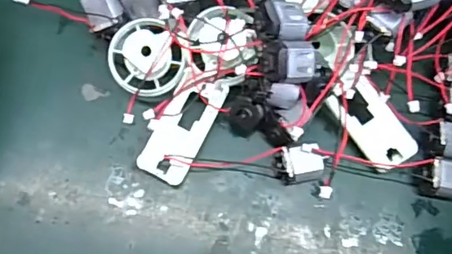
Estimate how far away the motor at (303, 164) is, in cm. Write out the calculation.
Edge pixels: (276, 164), (325, 164)
True span ≈ 2.6 cm
Apparent span = 325 − 276 = 49 px
Focal length ≈ 520 px
Distance = focal length × true span / apparent span = 520 × 2.6 / 49 = 27.6 cm
